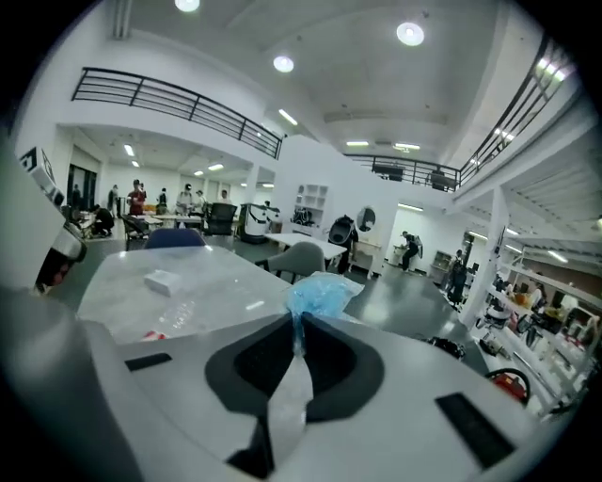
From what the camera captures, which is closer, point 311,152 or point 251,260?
point 251,260

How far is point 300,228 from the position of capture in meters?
3.623

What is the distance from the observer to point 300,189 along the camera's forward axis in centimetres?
392.3

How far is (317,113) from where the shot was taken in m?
5.383

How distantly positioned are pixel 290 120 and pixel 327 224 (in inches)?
221.39

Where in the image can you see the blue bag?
(320, 295)

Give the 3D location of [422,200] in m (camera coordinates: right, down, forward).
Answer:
(3.860, -1.374, 3.549)

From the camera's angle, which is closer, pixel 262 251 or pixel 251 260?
pixel 251 260

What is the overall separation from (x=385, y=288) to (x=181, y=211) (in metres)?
5.238

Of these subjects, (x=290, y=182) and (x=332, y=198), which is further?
(x=290, y=182)

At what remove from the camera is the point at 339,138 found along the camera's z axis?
6876 millimetres

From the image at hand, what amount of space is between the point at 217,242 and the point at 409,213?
20.167 ft

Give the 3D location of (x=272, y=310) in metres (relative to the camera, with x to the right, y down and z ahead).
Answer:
(-0.082, 0.193, 0.393)

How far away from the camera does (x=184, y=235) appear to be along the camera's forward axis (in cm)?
70.4

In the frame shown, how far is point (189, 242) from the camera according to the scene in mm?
716

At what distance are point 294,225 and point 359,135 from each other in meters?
6.511

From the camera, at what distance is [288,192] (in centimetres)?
425.8

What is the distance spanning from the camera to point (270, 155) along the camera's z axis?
4430mm
